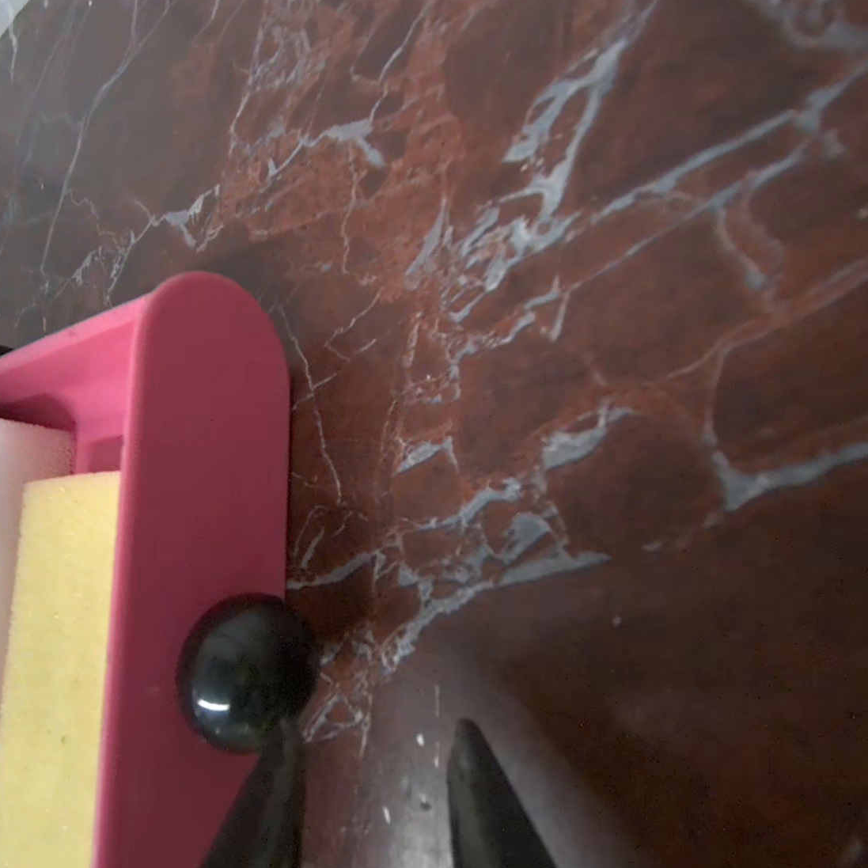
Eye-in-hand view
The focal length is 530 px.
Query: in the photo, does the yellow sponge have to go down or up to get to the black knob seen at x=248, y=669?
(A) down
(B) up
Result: (B) up
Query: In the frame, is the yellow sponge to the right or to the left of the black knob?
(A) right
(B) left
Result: (B) left
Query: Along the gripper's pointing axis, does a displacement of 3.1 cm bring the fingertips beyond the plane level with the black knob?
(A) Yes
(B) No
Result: (A) Yes
